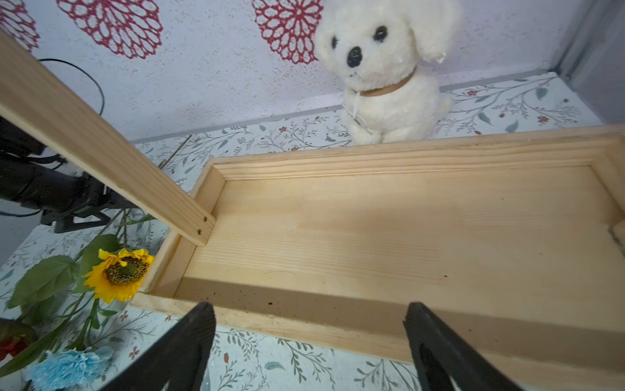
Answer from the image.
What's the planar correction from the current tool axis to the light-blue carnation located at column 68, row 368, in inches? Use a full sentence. The alignment correction needed for the light-blue carnation located at column 68, row 368 in the gripper frame is 11.7 in left and 8.4 in down.
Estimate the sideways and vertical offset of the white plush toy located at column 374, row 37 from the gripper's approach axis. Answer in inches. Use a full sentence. To center the white plush toy located at column 374, row 37 on the tool axis, the gripper moves 2.6 in right and 4.8 in up.
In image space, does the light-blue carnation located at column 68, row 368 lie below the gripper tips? Yes.
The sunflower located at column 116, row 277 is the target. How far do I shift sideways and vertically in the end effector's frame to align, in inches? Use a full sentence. In the gripper frame, pointing the fingers straight at the sunflower located at column 116, row 277 calls for a shift of 12.0 in left and 6.9 in down.
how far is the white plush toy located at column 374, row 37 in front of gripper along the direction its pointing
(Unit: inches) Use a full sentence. The fingertips would come level with the white plush toy located at column 374, row 37 after a forward move of 8.5 in.
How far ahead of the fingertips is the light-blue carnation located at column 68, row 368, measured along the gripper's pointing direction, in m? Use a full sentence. Ignoring sideways offset, the light-blue carnation located at column 68, row 368 is ahead of the fingertips along the gripper's axis by 0.084 m.
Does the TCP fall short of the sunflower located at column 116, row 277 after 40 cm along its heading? No
